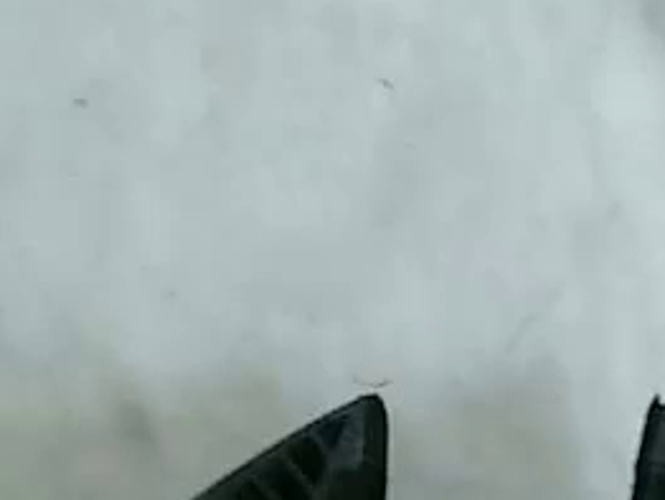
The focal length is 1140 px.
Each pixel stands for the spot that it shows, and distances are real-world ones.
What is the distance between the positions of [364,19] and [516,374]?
0.160ft

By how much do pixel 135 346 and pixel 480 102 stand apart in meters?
0.052

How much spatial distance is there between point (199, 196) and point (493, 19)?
4.3 centimetres

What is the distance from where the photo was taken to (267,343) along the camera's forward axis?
0.142 metres

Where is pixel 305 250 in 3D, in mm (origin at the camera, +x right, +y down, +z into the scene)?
(-3, 0, 143)

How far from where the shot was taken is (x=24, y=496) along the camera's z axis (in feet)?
0.460

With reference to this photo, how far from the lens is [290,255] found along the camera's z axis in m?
0.143

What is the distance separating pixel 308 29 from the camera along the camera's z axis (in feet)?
0.483

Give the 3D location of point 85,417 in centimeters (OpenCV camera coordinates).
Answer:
(-2.9, 2.0, 14.1)

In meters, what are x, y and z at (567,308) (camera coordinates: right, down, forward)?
(0.029, 0.007, 0.141)

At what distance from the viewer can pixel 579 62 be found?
146 millimetres

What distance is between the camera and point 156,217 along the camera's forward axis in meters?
0.144

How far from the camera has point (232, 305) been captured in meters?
0.142

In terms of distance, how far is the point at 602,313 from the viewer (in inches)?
5.55

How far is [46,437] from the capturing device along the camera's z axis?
141 mm

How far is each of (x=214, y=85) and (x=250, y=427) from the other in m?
0.043

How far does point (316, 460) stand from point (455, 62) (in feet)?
0.183

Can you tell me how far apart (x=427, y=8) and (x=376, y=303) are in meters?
0.038
